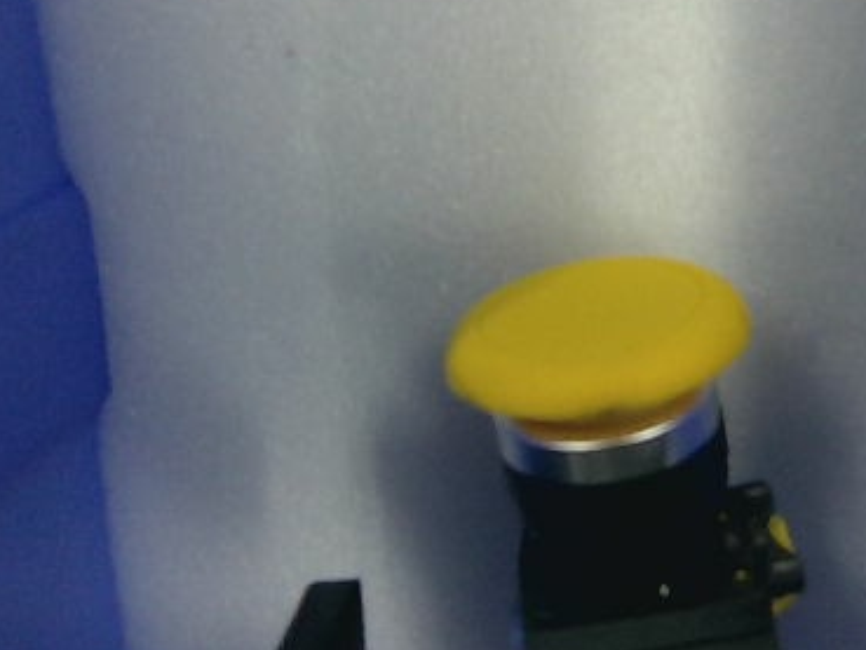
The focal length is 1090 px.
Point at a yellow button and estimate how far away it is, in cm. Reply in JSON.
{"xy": [594, 339], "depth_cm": 14.0}
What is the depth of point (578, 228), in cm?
15.8
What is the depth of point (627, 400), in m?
0.132
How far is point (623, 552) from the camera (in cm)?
13.6
